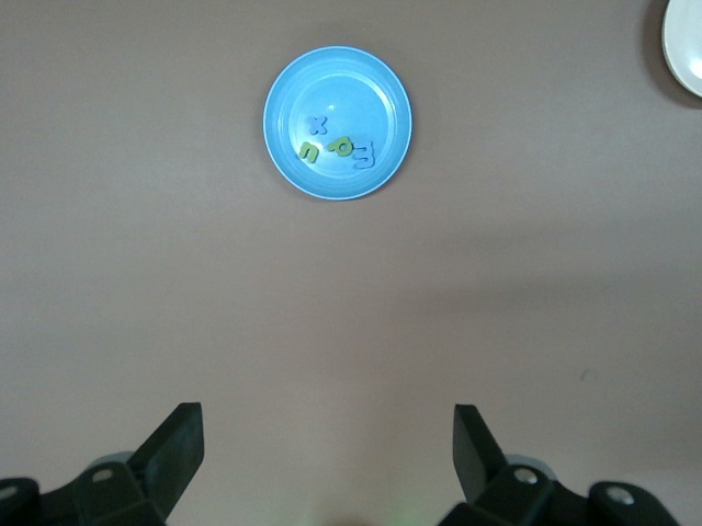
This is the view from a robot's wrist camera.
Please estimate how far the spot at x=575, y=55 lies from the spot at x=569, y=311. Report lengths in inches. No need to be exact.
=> 14
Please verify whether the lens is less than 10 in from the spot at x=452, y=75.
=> no
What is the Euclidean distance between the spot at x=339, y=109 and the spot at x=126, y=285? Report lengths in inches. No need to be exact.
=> 16
